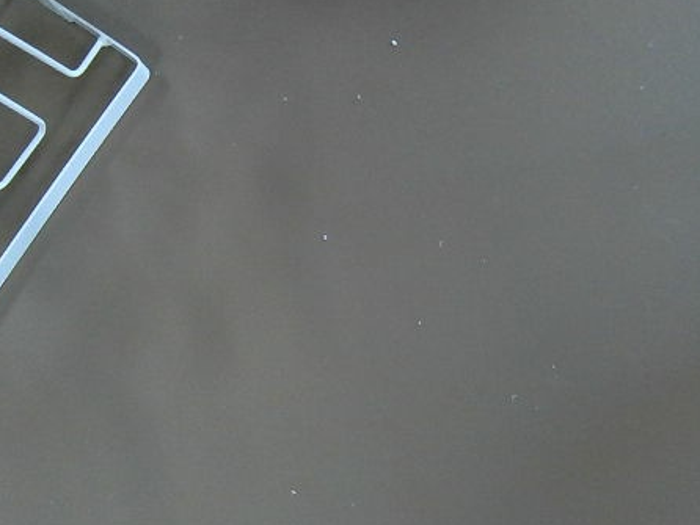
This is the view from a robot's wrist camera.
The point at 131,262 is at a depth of 38 centimetres.
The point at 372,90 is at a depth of 38 centimetres.
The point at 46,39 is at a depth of 39 centimetres.
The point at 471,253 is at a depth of 36 centimetres.
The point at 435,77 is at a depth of 38 centimetres.
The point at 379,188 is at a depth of 37 centimetres.
